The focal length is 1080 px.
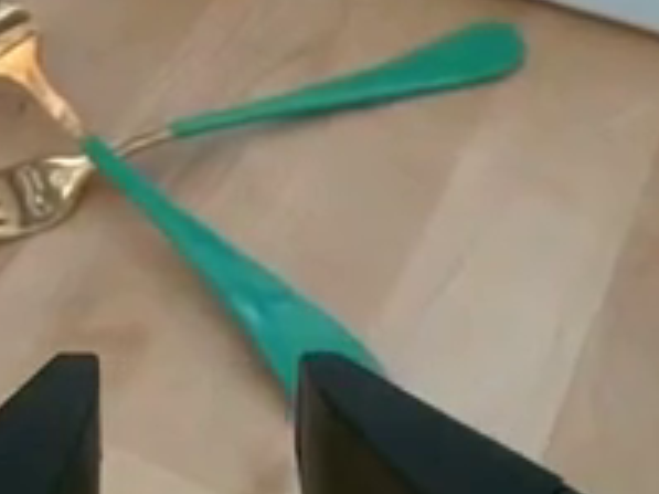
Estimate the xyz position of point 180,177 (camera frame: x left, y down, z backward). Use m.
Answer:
(0.043, -0.020, -0.303)

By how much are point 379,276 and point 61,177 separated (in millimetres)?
93

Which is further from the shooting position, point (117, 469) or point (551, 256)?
point (551, 256)

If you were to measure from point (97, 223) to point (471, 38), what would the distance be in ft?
0.421

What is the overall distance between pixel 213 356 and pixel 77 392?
0.575 feet

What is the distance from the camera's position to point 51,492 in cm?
7.2

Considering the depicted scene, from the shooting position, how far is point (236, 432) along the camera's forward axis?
255 millimetres

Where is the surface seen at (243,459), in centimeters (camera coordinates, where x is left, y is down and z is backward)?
(2.1, 4.9, -25.1)

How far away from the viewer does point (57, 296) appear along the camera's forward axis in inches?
10.86

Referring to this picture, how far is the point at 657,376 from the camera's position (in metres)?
0.271

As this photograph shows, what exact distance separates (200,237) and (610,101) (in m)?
0.127

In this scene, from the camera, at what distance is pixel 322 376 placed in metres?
0.102

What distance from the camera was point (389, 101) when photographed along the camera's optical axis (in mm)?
324

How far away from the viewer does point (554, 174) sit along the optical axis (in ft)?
1.014

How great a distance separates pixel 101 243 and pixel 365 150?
0.080 m

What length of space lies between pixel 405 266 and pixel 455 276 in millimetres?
13

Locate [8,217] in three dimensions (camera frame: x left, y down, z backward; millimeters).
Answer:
(90, -8, -290)

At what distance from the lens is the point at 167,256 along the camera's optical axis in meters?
0.285

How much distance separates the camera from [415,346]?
0.273m
